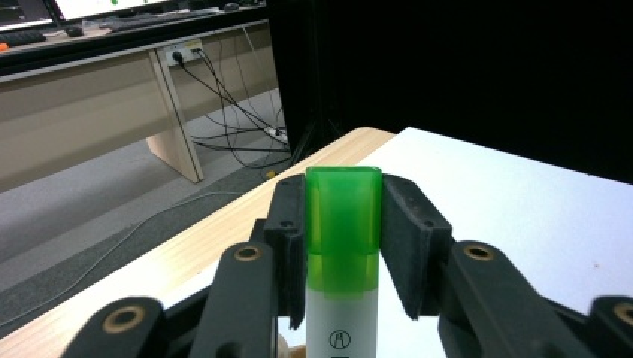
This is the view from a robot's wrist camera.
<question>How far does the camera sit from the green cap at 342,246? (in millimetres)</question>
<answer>94 millimetres</answer>
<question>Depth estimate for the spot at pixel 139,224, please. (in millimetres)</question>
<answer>1539 millimetres</answer>
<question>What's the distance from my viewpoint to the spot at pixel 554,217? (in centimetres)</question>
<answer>35 centimetres</answer>
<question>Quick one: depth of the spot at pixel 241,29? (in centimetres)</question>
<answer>161 centimetres</answer>
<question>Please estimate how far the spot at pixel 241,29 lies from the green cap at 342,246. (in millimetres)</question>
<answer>1739 millimetres</answer>
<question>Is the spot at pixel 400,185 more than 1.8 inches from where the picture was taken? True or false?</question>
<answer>true</answer>
